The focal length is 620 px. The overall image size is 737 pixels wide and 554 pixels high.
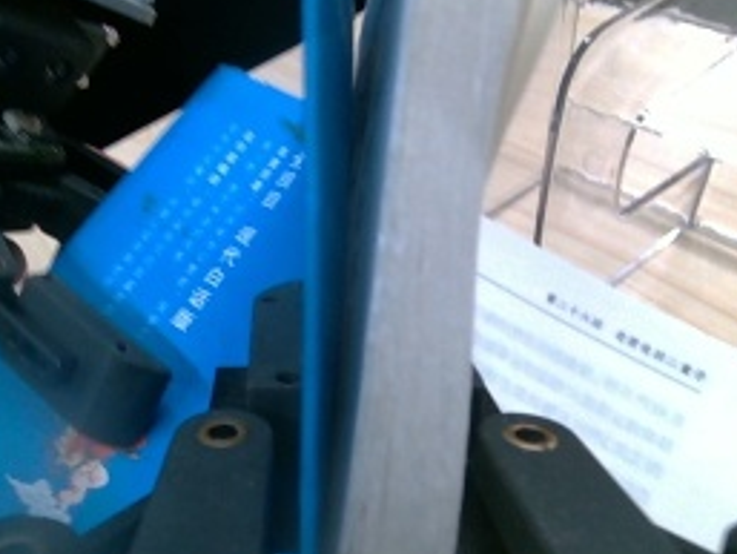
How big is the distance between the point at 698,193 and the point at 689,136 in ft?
0.18

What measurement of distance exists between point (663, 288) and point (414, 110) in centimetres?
28.7

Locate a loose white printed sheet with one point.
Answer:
[623, 397]

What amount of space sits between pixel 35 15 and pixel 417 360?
17.7 centimetres

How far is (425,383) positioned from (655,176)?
35.0 cm

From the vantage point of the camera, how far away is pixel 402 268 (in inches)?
2.66

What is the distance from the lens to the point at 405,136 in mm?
68

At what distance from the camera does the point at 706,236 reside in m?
0.34

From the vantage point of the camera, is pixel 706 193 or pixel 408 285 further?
pixel 706 193

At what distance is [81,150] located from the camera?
0.21m

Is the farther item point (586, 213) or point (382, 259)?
point (586, 213)

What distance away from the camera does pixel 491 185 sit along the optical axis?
394 mm

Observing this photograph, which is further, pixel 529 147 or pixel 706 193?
pixel 529 147

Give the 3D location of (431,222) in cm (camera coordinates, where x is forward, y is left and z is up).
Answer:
(6.9, -0.7, 0.6)

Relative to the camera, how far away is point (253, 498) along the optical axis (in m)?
0.06

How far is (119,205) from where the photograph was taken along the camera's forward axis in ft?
0.61

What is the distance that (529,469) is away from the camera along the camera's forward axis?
0.07 meters

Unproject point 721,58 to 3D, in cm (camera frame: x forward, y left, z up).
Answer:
(45.3, -23.1, 14.4)
